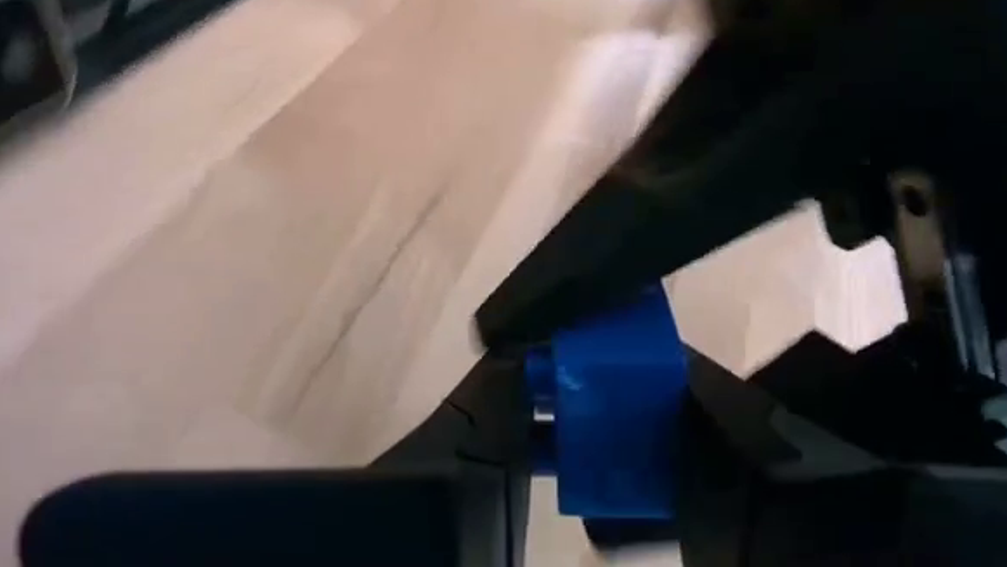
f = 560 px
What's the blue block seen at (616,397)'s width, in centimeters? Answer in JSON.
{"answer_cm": 1.9}
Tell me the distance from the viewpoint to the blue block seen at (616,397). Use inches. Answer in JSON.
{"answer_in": 3.2}
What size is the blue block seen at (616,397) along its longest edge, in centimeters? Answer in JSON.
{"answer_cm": 3.2}
